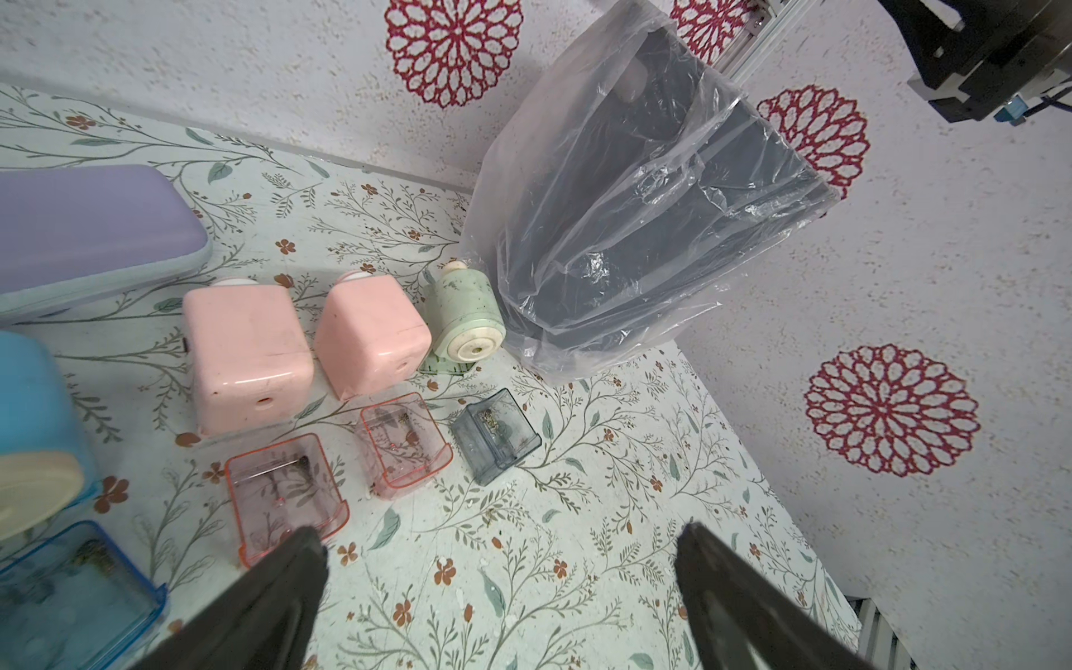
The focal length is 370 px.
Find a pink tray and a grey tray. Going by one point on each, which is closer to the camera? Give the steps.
Pink tray: at (283, 493), depth ≈ 23.4 cm
Grey tray: at (495, 435), depth ≈ 33.1 cm
Depths: 23.4 < 33.1
Answer: pink tray
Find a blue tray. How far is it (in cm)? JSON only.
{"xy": [70, 585], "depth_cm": 17.2}
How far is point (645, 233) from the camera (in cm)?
27.9
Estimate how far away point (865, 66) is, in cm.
52.4
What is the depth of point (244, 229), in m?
0.326
